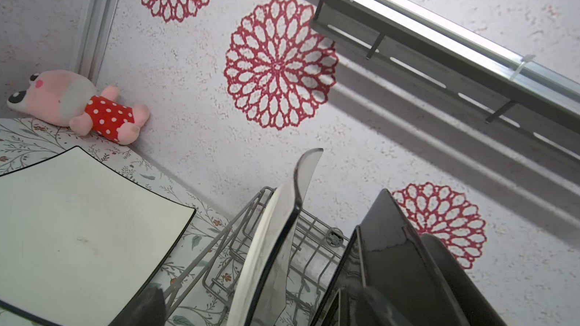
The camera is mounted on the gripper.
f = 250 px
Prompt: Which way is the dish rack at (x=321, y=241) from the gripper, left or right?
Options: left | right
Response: right

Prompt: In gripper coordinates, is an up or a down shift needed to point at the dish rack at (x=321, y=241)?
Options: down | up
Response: down

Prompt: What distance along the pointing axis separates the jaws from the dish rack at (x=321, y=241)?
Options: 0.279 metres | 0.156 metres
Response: 0.279 metres

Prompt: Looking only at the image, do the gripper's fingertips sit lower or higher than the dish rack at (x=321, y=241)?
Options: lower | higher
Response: lower

